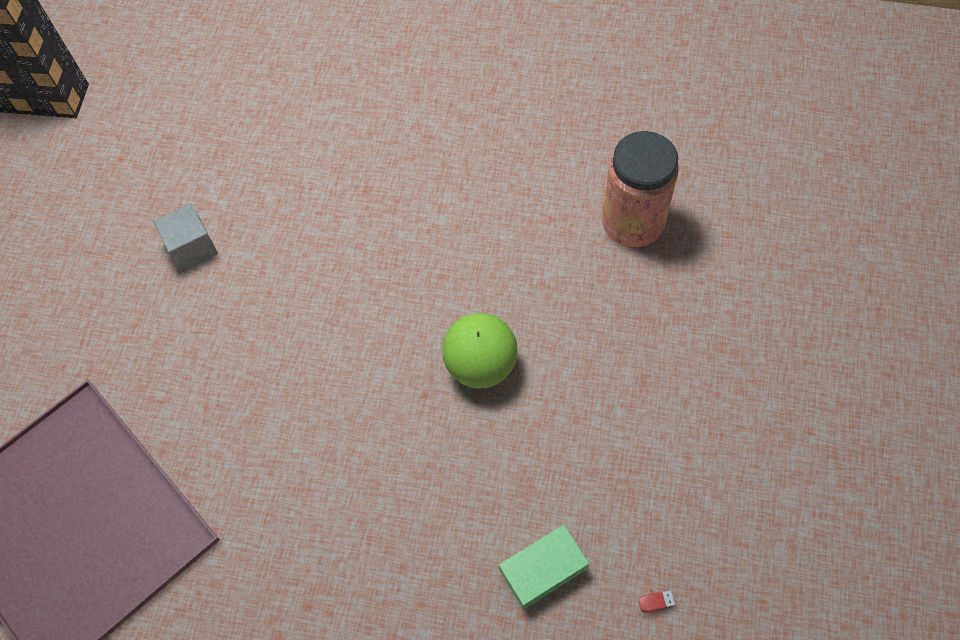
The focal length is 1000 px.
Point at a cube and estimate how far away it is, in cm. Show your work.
Position in the image: (185, 237)
Edge pixels: (173, 212), (198, 262)
Span in pixels = √((198 − 173)² + (262 − 212)²) = 56 px
Real span ≈ 6.2 cm
Distance from the camera = focal length × real span ÷ span in pixels = 1000 × 6.2 ÷ 56 = 110.7 cm
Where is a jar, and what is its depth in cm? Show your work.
Position in the image: (639, 188)
Edge pixels: (607, 183), (672, 194)
Span in pixels = √((672 − 607)² + (194 − 183)²) = 66 px
Real span ≈ 6.9 cm
Distance from the camera = focal length × real span ÷ span in pixels = 1000 × 6.9 ÷ 66 = 104.5 cm
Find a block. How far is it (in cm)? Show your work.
Position in the image: (543, 566)
Edge pixels: (510, 587), (577, 545)
Span in pixels = √((577 − 510)² + (587 − 545)²) = 79 px
Real span ≈ 7.7 cm
Distance from the camera = focal length × real span ÷ span in pixels = 1000 × 7.7 ÷ 79 = 97.5 cm
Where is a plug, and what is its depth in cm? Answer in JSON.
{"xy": [656, 601], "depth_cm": 96.1}
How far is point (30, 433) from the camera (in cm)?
106.6
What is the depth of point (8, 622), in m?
0.981
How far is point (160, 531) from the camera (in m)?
1.014
